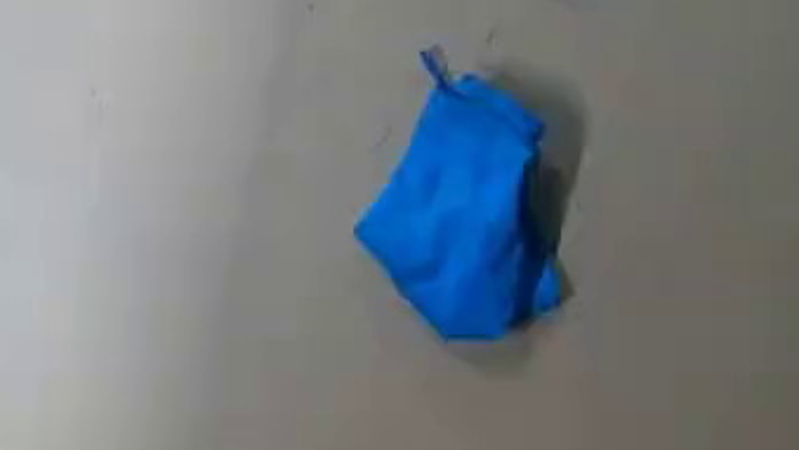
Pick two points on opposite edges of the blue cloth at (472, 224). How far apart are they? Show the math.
Physical size ≈ 15.0 cm
Edges: (434, 325), (519, 103)
Size in pixels = sqrt((519 - 434)^2 + (325 - 103)^2) = 238 px
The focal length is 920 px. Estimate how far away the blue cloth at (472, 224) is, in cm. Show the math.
Depth = focal length * physical size / size in pixels = 920 * 15.0 / 238 = 58.0 cm
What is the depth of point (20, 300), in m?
0.634
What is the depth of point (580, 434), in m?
0.621
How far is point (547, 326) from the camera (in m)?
0.613
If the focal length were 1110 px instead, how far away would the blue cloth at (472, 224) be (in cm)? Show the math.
Depth = focal length * physical size / size in pixels = 1110 * 15.0 / 238 = 70.0 cm
